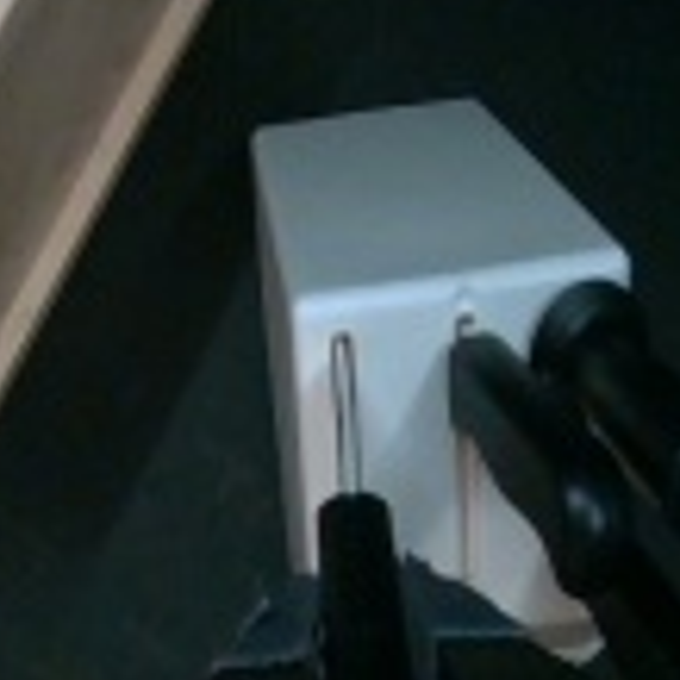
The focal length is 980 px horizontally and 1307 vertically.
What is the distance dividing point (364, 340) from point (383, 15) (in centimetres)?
17.6

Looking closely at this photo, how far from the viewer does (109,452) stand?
0.325 m

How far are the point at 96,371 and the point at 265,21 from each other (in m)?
0.109

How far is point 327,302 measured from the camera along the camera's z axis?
0.664 feet

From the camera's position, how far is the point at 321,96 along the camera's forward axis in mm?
351

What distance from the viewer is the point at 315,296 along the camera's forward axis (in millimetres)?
203

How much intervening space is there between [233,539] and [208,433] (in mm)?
28

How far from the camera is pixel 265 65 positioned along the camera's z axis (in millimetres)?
352

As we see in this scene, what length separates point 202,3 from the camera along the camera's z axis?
1.125ft

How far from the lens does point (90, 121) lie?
0.316 m

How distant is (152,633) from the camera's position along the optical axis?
315mm

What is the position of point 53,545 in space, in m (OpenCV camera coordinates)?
(-0.095, 0.051, 0.318)

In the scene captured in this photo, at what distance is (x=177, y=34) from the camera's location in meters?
0.339

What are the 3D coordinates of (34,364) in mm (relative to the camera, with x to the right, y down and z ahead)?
(-103, 7, 329)

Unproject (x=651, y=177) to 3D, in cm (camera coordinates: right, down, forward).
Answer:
(10.9, -4.2, 35.2)

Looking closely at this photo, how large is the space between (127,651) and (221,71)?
0.153 metres

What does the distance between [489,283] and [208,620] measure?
15.4cm
